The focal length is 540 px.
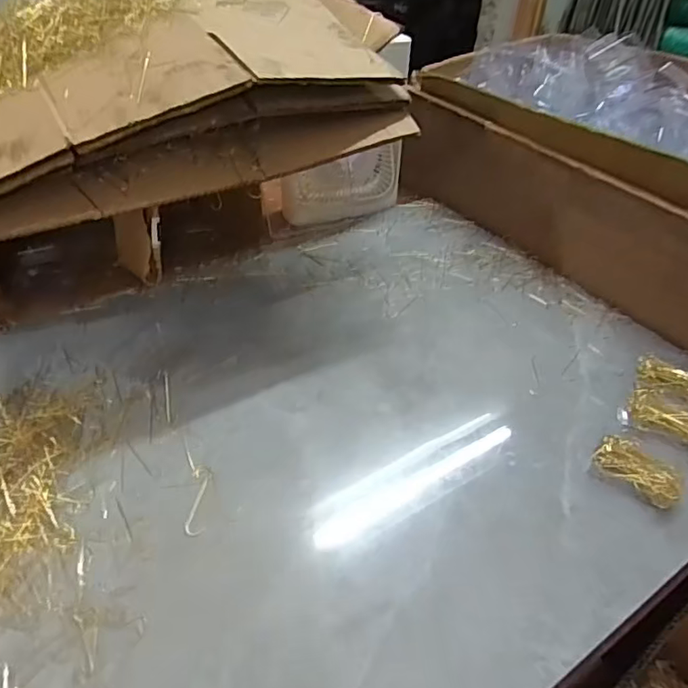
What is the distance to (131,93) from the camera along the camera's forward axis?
1.523 feet

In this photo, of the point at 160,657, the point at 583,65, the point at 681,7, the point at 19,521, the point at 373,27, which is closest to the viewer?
the point at 160,657

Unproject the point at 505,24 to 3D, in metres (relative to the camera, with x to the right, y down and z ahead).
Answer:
(0.454, -0.899, 1.521)

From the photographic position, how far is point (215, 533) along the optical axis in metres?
0.439

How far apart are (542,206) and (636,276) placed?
15.6 cm

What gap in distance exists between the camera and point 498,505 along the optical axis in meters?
0.457

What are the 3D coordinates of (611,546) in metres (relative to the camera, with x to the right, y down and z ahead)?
(0.220, 0.167, 0.446)

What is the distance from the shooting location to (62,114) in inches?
17.81

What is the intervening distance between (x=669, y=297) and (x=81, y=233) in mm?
705

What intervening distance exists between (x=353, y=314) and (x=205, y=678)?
0.412 metres

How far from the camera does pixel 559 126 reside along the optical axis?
27.51 inches

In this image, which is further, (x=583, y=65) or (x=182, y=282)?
(x=583, y=65)

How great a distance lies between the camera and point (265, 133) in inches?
21.72

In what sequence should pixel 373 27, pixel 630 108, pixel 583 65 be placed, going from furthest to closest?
pixel 583 65
pixel 630 108
pixel 373 27

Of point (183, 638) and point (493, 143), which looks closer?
point (183, 638)

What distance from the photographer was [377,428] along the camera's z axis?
529mm

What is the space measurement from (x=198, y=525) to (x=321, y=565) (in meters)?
0.108

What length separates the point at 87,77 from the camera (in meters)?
0.488

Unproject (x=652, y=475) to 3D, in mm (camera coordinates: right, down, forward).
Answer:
(275, 117, 483)

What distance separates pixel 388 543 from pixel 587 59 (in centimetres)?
82.6

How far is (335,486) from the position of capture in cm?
47.4

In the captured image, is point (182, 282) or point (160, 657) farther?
point (182, 282)

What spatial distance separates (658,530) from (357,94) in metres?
0.482
